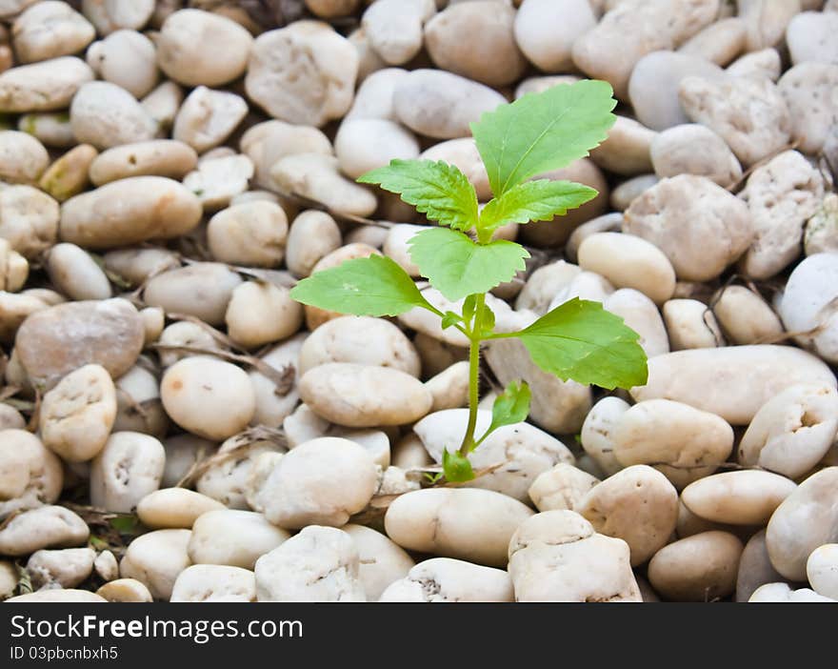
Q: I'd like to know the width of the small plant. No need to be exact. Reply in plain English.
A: roughly 4 inches
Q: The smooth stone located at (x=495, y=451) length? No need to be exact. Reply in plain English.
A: Best guess, 2 inches.
